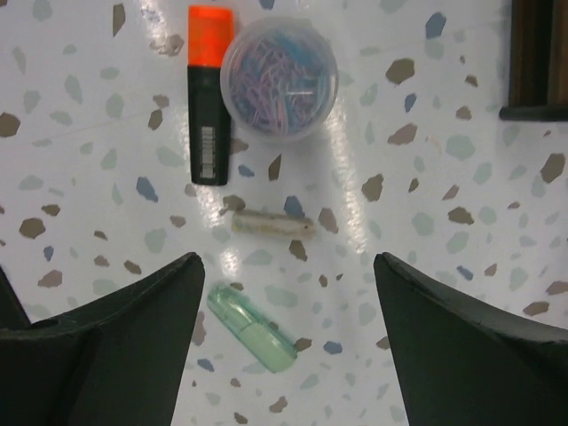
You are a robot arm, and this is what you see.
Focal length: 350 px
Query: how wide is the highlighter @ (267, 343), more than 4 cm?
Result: nope
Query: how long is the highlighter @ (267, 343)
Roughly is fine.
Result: Best guess, 9 cm.
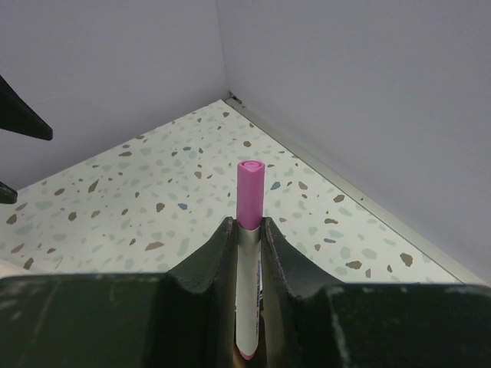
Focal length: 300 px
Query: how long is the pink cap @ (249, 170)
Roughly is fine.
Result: Best guess, 3 cm.
